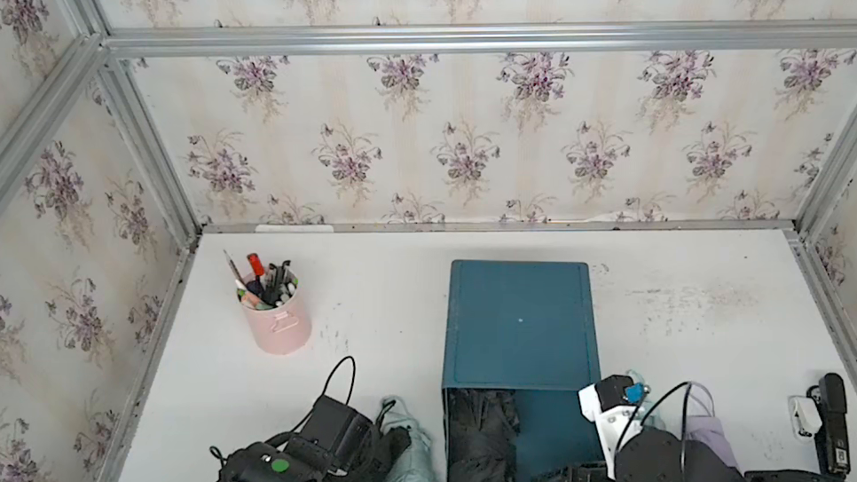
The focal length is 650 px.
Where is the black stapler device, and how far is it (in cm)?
(821, 415), 93.9 cm
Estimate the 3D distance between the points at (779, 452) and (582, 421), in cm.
48.3
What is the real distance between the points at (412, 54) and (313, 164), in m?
0.278
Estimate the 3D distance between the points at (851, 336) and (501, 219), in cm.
66.1
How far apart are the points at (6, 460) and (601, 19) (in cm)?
99.7
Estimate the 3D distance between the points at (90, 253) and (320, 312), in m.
0.353
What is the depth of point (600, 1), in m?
0.951
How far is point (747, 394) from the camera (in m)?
0.995
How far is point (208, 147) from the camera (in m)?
1.135
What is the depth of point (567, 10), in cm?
96.9
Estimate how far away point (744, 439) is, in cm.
94.9
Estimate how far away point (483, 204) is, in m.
1.241
